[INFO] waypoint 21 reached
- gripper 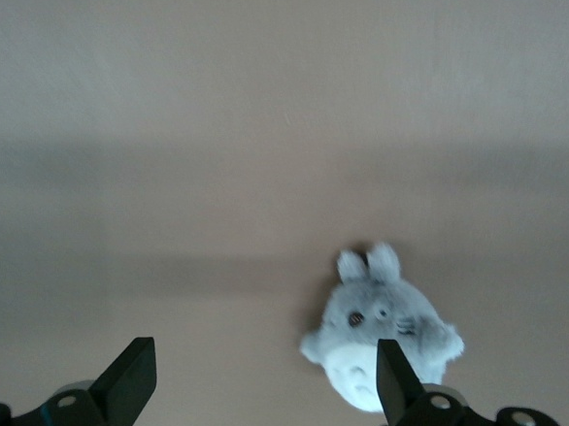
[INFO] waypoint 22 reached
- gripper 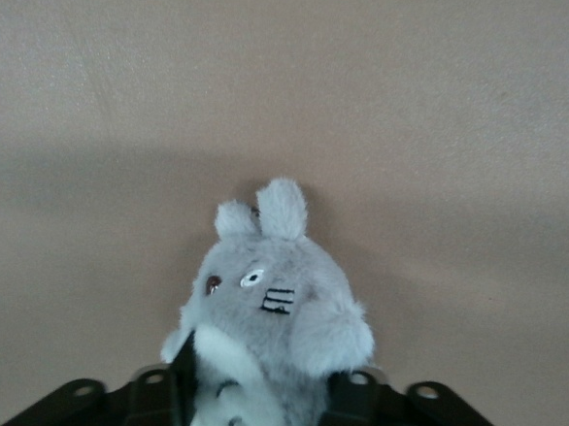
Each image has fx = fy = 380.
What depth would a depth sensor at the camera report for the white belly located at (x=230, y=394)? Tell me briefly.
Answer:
Close to 11.9 cm.
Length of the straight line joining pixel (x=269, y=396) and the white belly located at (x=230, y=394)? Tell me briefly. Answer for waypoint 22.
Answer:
My estimate is 1.4 cm.
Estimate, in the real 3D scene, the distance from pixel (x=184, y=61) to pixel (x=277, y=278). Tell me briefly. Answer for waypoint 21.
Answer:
My estimate is 16.5 cm.
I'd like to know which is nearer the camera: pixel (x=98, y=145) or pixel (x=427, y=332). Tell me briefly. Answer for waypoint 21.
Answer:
Pretty sure it's pixel (x=427, y=332).
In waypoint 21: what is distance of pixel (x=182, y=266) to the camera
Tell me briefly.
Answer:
28.4 cm.
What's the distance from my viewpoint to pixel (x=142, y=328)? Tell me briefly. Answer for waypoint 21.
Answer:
That's 29.7 cm.
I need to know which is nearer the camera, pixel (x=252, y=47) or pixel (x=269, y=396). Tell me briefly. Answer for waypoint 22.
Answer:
Pixel (x=269, y=396) is closer.
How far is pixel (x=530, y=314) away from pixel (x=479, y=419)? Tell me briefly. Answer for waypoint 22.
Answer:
I get 10.1 cm.
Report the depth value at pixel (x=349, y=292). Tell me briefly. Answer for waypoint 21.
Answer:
Roughly 25.8 cm.
